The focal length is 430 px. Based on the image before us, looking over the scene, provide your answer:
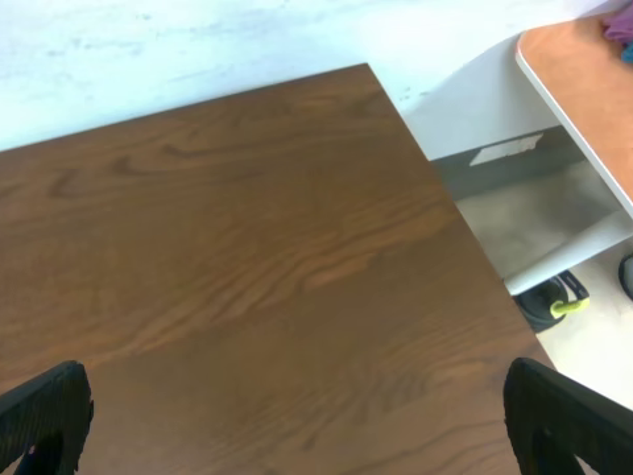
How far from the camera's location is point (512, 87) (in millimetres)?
1075

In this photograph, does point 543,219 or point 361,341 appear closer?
point 361,341

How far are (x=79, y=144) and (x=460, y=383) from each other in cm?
63.8

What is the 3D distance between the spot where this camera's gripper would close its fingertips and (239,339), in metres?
0.466

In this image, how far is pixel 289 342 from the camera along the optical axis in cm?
55.1

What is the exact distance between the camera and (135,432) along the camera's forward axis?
47.9cm

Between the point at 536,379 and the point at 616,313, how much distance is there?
1773mm

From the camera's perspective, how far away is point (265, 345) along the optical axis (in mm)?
544

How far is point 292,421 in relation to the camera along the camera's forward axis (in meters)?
0.512

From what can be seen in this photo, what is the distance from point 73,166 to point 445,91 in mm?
767

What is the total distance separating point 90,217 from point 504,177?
1488mm

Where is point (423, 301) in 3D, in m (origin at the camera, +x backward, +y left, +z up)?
(-0.604, -0.148, -0.089)

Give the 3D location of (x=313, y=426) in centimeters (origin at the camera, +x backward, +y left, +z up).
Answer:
(-51.4, 0.5, -22.7)

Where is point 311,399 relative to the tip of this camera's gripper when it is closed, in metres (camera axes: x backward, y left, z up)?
(-0.432, 0.000, -0.164)

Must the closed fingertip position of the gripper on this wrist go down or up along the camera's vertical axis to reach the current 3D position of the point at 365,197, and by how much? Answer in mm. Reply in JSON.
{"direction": "up", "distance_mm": 96}

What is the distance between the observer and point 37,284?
1.733ft

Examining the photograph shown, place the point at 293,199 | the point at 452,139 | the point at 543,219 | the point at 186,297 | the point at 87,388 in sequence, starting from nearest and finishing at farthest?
1. the point at 87,388
2. the point at 186,297
3. the point at 293,199
4. the point at 452,139
5. the point at 543,219

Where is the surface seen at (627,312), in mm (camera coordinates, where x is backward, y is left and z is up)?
(-1546, -1077, -259)

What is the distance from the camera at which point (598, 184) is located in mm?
1817

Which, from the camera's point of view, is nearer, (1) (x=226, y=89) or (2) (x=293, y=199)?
(2) (x=293, y=199)

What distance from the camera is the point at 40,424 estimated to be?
7.5 centimetres

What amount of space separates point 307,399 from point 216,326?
145 millimetres

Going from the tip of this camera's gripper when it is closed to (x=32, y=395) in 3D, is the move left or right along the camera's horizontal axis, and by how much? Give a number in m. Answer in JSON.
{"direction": "left", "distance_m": 0.045}

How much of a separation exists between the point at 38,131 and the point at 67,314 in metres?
0.290

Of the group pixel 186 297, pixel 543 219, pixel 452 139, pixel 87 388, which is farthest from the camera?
pixel 543 219

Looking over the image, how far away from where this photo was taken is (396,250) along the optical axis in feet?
2.071

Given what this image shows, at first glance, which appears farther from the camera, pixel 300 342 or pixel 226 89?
pixel 226 89
